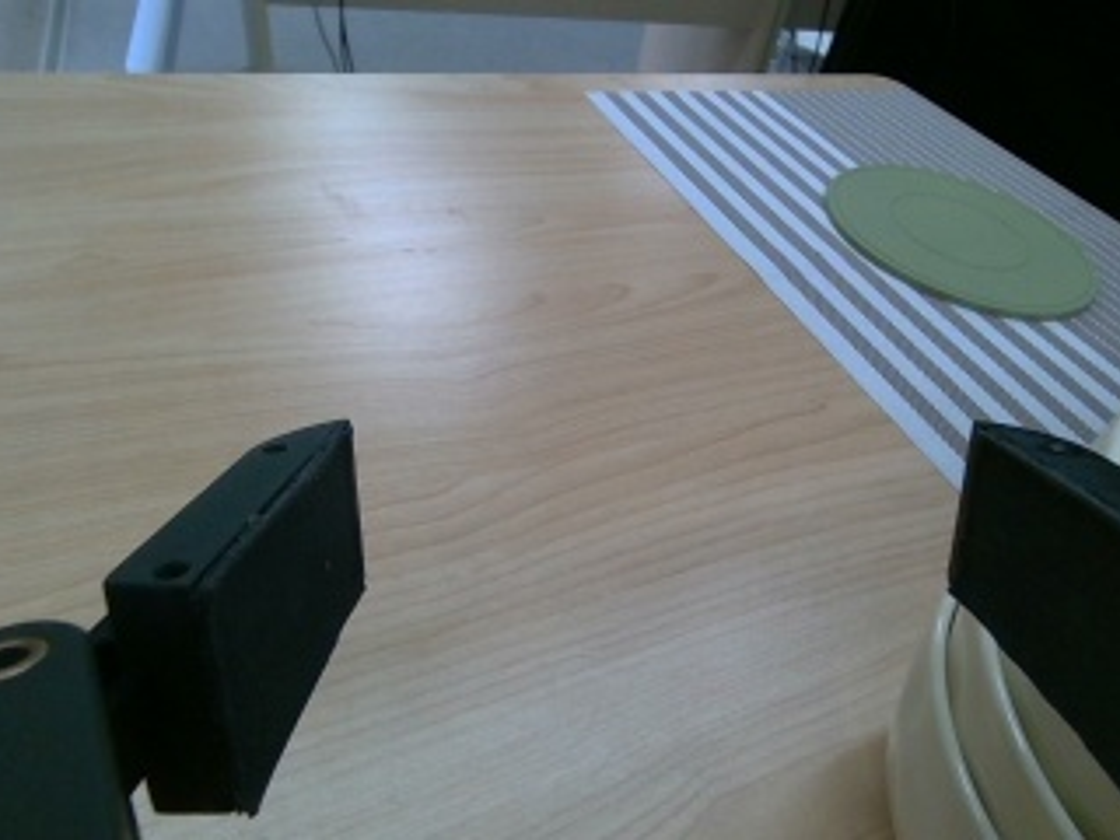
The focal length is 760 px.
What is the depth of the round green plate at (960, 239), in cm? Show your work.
Real size ≈ 15.8 cm
Opposite edges: (827, 190), (1093, 290)
Size in the image = sqrt((1093 - 827)^2 + (290 - 190)^2) = 284 px
Distance from the camera = focal length * real size / size in the image = 760 * 15.8 / 284 = 42.3 cm
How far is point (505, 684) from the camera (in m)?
0.21
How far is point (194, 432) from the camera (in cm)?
25.4
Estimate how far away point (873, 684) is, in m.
0.23
